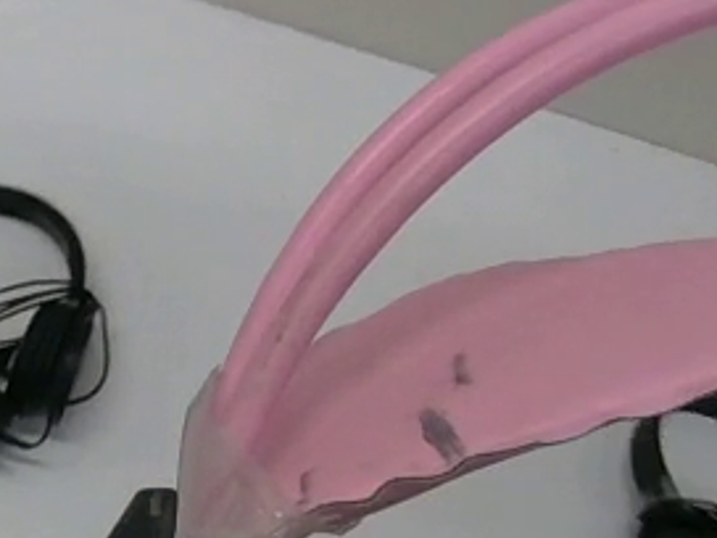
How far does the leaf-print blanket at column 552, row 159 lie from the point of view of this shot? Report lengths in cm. No leaf-print blanket in view
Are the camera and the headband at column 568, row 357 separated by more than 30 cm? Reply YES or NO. NO
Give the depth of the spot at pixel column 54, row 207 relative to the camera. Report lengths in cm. 64.8 cm
